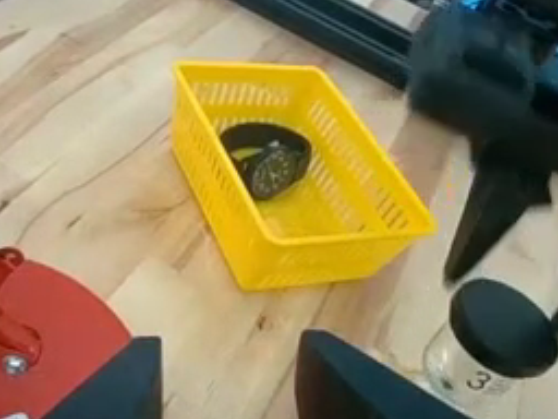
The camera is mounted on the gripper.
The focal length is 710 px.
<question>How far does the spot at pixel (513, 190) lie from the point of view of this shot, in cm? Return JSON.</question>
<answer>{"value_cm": 25.4}</answer>
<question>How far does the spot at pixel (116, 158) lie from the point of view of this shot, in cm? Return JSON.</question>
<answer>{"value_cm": 43.8}</answer>
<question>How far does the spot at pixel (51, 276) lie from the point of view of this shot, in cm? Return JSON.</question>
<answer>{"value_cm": 32.1}</answer>
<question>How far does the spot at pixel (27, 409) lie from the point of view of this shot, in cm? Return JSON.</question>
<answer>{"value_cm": 26.8}</answer>
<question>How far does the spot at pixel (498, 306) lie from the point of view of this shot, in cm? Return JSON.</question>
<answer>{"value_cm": 30.6}</answer>
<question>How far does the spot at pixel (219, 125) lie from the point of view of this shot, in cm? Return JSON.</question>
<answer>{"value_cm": 47.3}</answer>
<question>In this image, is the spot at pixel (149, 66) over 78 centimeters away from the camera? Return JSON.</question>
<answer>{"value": false}</answer>
